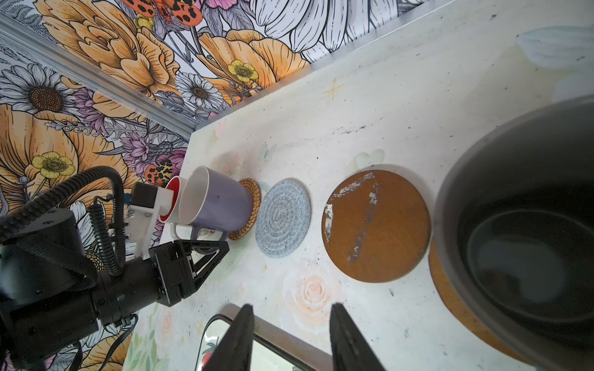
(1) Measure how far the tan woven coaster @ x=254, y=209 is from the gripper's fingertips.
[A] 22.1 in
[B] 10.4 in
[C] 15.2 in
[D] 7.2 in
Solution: B
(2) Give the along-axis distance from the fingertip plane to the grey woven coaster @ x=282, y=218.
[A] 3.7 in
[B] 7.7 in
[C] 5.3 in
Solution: B
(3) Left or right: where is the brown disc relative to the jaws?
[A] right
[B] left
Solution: A
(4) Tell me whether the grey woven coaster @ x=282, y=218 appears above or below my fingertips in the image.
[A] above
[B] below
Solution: A
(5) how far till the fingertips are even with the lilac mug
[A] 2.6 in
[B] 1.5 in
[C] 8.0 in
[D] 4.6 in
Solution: C
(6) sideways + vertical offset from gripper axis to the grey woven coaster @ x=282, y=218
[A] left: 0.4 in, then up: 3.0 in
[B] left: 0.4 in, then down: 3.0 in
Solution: B
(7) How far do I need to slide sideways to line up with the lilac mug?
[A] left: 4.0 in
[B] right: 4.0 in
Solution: A
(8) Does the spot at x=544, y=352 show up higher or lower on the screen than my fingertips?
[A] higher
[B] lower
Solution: B
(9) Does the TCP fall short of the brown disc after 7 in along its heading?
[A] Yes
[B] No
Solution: B
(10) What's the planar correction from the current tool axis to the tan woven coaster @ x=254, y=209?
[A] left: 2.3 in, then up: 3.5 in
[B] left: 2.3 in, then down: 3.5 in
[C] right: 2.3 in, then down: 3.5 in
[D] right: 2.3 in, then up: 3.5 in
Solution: B
